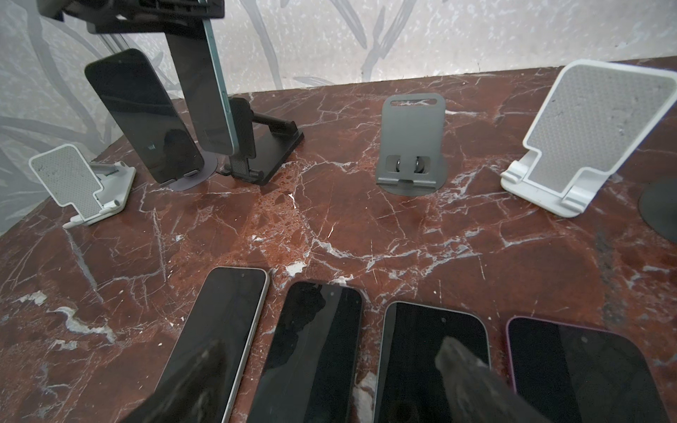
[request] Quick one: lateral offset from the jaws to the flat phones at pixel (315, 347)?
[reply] left 0.010 meters
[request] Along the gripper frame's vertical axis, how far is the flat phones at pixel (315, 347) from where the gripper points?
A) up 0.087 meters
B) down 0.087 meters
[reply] B) down 0.087 meters
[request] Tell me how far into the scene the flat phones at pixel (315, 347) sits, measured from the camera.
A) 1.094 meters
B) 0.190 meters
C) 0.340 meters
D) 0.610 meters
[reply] B) 0.190 meters
